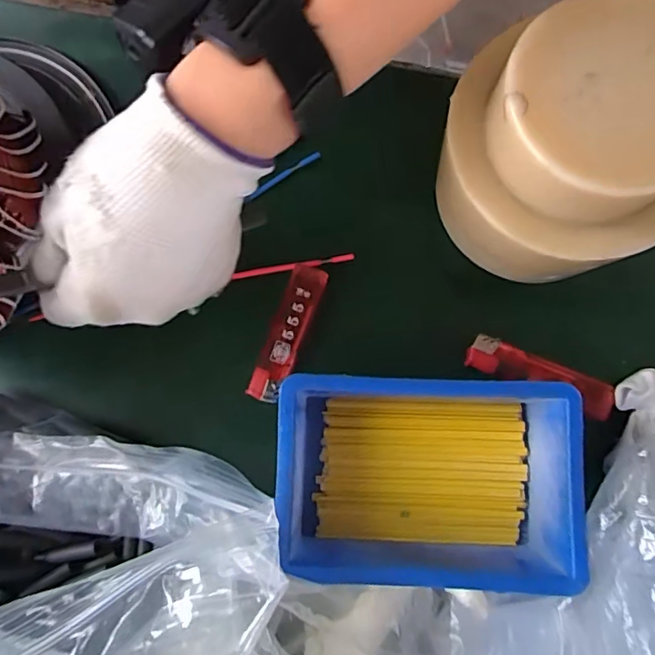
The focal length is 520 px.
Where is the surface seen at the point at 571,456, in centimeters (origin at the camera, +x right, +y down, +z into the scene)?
(11.5, 6.1, 24.7)

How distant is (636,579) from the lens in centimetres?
20.5

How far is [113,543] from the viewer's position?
284 mm

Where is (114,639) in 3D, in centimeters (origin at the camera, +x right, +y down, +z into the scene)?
(-8.6, 12.6, 21.2)

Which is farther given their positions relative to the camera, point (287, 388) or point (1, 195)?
point (1, 195)

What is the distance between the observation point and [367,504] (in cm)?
29.1

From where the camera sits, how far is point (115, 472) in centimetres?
27.3

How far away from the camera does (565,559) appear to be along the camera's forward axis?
247 mm

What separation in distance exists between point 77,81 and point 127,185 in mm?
202

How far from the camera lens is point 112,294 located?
21.0 cm

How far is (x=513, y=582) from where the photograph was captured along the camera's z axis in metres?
0.25

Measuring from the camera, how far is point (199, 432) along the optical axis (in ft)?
1.03

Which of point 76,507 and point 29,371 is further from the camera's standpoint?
point 29,371

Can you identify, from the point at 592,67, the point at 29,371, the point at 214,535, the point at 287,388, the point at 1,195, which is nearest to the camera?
the point at 592,67

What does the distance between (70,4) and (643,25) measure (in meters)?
0.36

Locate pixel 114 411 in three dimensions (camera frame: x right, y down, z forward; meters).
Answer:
(-0.129, 0.051, 0.316)

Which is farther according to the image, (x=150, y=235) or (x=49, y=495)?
(x=49, y=495)

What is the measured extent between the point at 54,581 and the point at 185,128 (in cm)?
24.4

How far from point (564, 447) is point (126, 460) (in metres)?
0.22

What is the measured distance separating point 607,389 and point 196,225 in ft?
0.79

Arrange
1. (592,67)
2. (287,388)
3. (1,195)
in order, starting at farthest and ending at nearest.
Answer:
1. (1,195)
2. (287,388)
3. (592,67)

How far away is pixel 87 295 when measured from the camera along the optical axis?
0.21 m

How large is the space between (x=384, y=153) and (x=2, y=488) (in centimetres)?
29.3
